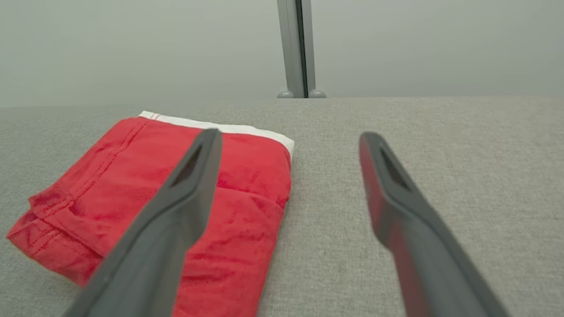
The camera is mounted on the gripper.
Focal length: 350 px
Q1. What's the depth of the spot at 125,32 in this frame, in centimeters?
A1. 76

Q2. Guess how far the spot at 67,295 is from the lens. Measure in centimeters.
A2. 25

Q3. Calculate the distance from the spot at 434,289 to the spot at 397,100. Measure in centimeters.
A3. 40

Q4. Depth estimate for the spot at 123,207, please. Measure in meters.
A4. 0.24

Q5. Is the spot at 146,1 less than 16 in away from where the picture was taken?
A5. No.

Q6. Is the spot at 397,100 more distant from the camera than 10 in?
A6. Yes.

